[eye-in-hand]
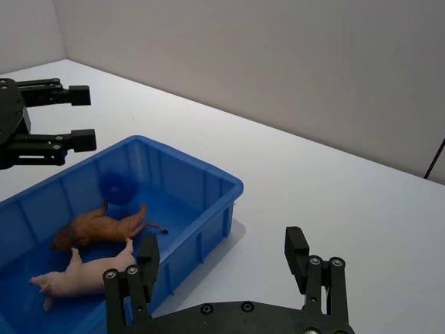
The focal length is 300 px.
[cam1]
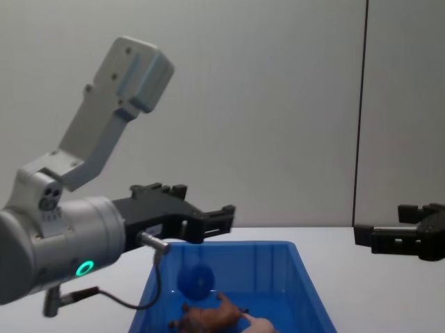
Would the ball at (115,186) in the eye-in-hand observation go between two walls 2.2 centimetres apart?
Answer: no
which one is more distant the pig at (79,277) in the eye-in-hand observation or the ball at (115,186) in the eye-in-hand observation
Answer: ball
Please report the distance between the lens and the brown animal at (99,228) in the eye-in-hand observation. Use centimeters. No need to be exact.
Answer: 33
